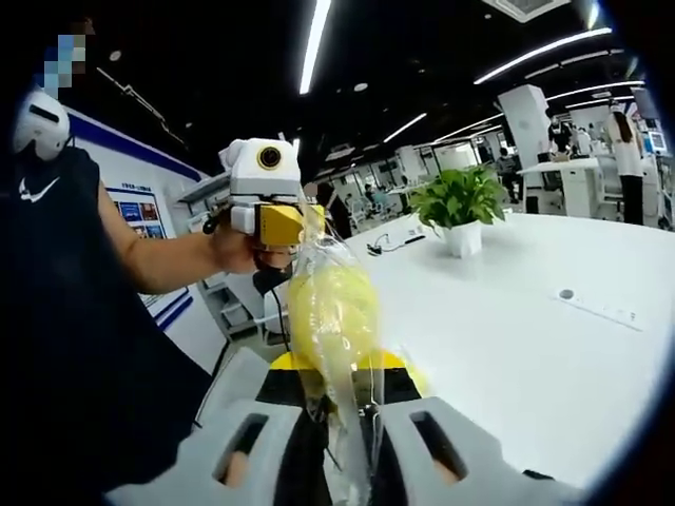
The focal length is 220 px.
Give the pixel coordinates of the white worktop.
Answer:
(527,348)

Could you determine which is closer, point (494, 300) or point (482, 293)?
point (494, 300)

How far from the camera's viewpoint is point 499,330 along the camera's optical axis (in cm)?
35.4

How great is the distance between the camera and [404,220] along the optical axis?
5.573 ft

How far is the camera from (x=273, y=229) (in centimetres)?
14.7

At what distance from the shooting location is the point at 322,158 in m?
5.205

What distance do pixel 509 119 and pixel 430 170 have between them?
253.3 cm

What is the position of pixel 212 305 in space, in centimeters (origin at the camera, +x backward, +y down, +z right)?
(-234.8, 68.6, -154.9)

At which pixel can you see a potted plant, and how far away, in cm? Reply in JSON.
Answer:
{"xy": [461, 206], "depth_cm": 62.5}

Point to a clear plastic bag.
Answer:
(335, 316)

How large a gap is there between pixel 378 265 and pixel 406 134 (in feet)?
17.493

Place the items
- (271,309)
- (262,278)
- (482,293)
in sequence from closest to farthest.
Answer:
(482,293)
(271,309)
(262,278)

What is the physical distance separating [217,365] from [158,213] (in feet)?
5.805

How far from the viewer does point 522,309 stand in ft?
1.212

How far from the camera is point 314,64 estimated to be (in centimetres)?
190.8

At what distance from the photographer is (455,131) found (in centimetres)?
446.5

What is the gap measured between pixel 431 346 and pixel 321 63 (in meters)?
3.062

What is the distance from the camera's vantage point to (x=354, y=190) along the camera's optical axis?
5.532m

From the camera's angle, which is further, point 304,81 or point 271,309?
point 304,81

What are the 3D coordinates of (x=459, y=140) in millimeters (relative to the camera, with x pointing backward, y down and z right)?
(-4537, -2736, 3026)
